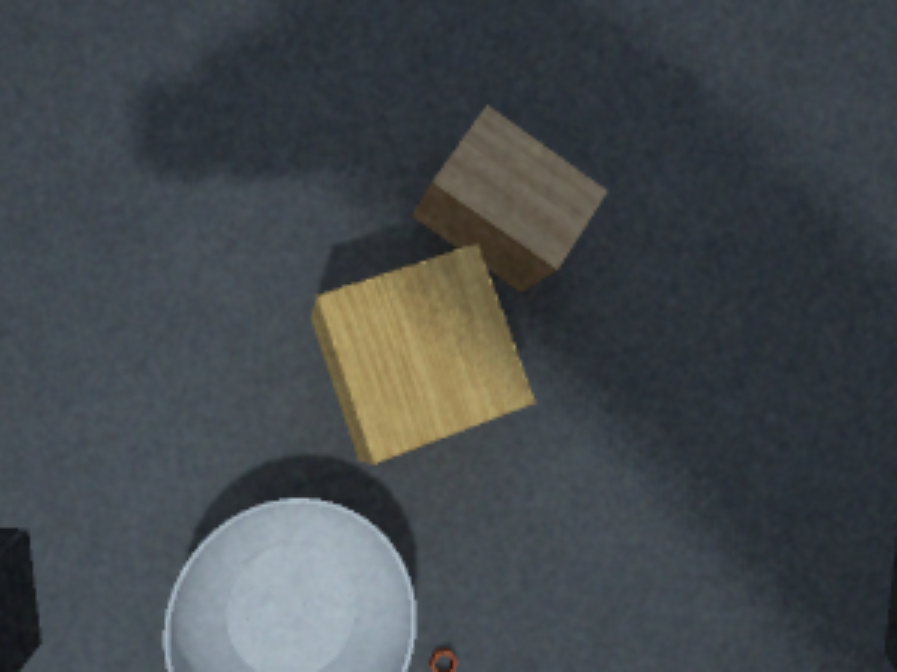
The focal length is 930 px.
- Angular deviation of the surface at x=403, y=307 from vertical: 90 degrees
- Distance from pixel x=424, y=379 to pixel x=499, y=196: 8 cm
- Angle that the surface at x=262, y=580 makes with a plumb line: 89 degrees
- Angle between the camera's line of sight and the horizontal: 78 degrees
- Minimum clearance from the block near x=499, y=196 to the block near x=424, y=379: 1 cm
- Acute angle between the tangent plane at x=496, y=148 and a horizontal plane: 0 degrees
